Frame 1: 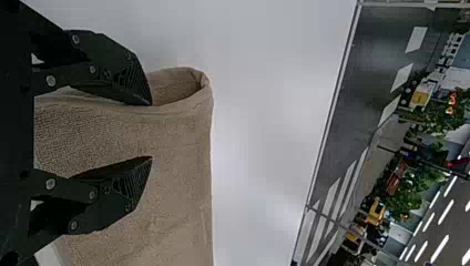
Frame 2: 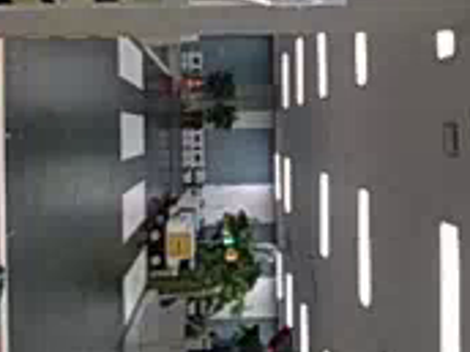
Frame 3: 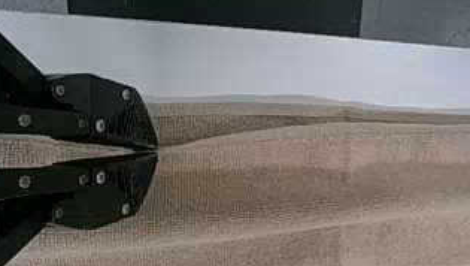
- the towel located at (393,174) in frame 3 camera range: 0.25 metres
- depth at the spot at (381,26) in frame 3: 1.04 metres
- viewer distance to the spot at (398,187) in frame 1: 9.95 metres
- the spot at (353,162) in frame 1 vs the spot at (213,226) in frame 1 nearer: the spot at (213,226) in frame 1
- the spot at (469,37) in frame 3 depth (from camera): 1.10 metres
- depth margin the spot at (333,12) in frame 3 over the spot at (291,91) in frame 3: 0.41 metres
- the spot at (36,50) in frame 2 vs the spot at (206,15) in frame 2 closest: the spot at (206,15) in frame 2
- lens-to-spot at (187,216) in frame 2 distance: 9.58 metres
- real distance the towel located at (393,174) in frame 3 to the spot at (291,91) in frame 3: 0.11 metres
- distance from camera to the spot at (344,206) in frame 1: 6.56 metres
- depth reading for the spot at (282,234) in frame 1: 0.71 metres
